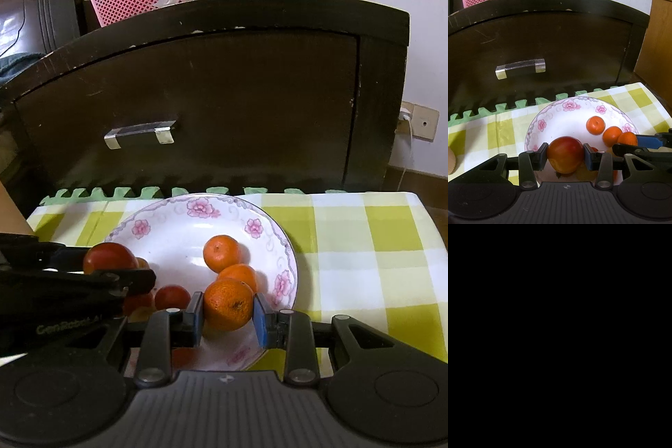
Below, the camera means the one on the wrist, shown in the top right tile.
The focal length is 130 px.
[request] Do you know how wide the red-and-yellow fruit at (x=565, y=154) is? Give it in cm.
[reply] 3.9 cm
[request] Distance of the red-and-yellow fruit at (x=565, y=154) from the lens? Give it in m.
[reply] 0.125 m
